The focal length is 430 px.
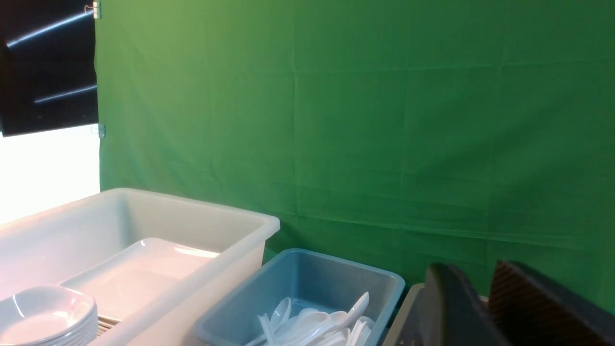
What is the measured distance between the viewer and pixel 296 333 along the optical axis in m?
0.652

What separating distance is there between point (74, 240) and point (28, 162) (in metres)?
0.339

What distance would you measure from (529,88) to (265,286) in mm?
484

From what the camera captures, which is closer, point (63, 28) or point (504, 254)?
point (504, 254)

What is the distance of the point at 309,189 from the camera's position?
77.2 cm

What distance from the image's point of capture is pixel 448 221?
68.0cm

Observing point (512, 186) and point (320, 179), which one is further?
point (320, 179)

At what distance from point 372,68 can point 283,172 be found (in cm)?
24.3

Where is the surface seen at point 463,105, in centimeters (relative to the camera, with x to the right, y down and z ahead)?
(21.3, -10.9, 63.3)

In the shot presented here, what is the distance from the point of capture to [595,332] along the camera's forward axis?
0.075 meters

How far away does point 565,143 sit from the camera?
0.589m

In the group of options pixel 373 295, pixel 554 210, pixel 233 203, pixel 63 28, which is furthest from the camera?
pixel 63 28

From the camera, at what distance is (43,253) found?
30.66 inches

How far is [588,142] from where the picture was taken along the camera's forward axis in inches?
22.75

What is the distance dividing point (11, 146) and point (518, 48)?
3.464 feet

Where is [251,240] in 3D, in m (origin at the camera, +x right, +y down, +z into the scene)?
(-0.107, 0.097, 0.715)

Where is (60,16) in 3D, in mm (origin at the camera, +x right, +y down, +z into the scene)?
(-580, -372, 990)

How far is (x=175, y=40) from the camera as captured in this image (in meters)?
0.822

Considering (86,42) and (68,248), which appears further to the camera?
(86,42)

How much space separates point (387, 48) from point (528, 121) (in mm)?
227

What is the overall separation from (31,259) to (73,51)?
1.668 ft

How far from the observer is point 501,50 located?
597 mm

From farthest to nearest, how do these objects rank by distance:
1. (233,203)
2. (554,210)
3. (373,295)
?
(233,203), (373,295), (554,210)
